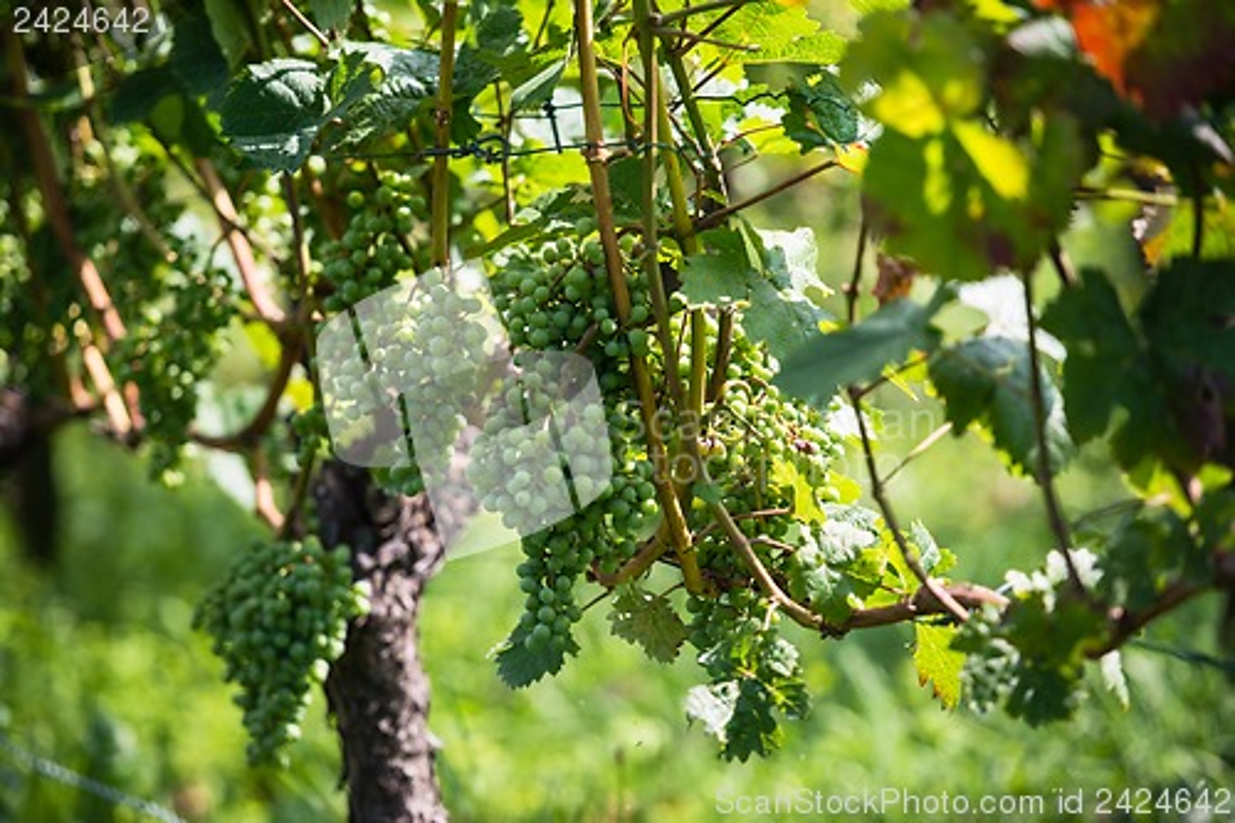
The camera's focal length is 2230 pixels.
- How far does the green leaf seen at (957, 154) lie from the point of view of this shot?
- Approximately 1.13 meters
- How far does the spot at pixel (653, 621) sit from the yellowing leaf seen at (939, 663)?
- Approximately 0.19 meters
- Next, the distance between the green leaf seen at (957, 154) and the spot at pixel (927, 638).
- Approximately 0.45 meters
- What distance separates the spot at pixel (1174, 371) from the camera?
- Approximately 1.18 meters
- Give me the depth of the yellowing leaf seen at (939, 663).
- Approximately 1.49 meters
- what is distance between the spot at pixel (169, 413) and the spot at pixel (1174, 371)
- Approximately 1.04 meters
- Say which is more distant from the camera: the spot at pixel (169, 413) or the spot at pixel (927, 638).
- The spot at pixel (169, 413)
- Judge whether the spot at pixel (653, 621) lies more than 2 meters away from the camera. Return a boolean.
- False
